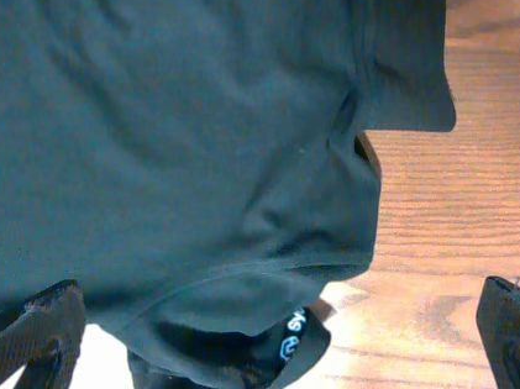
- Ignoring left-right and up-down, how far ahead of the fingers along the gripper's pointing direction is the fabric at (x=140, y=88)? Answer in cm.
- 19.0 cm
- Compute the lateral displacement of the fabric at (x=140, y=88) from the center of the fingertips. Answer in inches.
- 3.6 in to the left
